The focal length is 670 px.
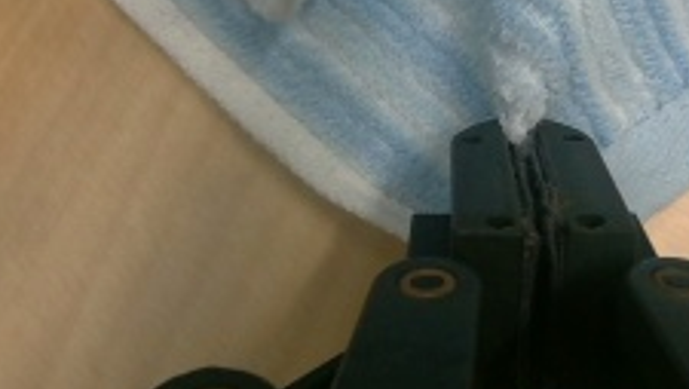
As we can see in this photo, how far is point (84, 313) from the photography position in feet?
0.470

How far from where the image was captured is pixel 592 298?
7.9 centimetres

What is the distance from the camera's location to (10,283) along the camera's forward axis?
5.74 inches

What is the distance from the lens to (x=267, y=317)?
138 millimetres

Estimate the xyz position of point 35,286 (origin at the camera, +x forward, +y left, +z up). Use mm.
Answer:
(145, 60, -18)

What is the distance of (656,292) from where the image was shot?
0.069 metres

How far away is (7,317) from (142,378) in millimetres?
30

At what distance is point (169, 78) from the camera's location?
0.435ft

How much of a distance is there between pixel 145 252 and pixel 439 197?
0.199ft

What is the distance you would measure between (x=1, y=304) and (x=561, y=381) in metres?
0.114

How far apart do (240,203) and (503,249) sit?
7.2 centimetres

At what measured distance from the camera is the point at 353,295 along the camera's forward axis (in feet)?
0.432

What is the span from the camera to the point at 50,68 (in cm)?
14.8

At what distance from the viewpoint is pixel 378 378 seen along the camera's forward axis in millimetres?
61

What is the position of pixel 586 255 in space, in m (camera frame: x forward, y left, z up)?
(0.078, -0.030, -0.008)

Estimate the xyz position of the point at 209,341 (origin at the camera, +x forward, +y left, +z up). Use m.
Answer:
(0.139, 0.026, -0.029)
